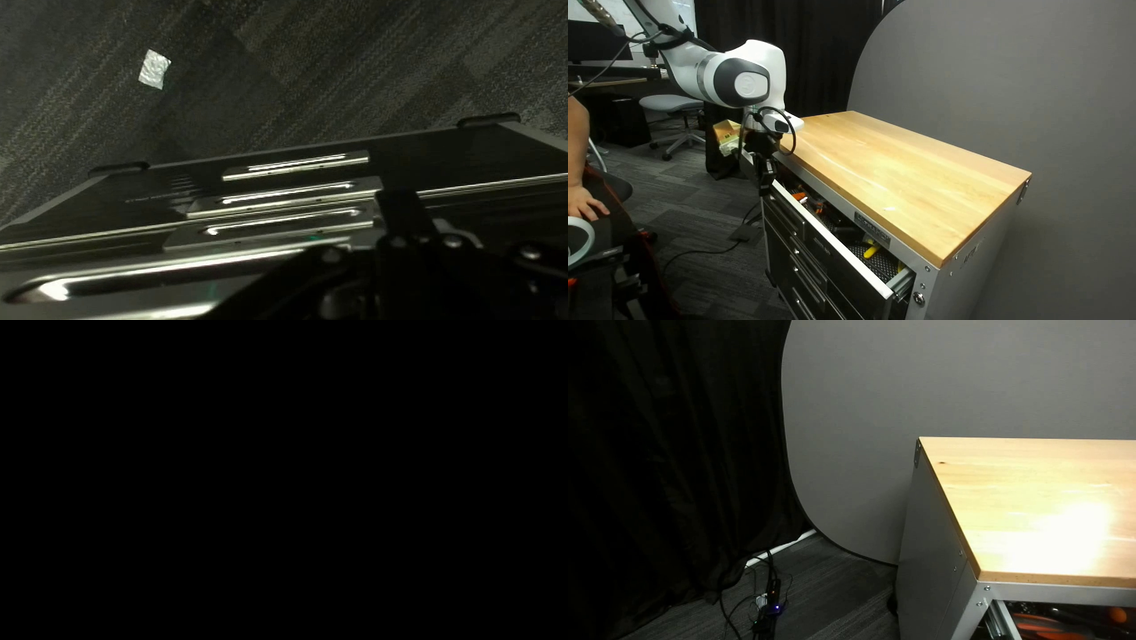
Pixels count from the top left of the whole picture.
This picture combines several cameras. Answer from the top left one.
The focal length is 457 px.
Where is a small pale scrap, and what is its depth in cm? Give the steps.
Pixel: (154, 69)
Endpoints: (149, 85), (159, 54)
Apparent span = sqrt((159 - 149)^2 + (85 - 54)^2) = 33 px
Actual span: about 6.6 cm
Distance from the camera = focal length * actual span / apparent span = 457 * 6.6 / 33 = 91.4 cm
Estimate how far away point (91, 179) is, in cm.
76.5
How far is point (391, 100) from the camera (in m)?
0.926
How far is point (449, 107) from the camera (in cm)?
92.6
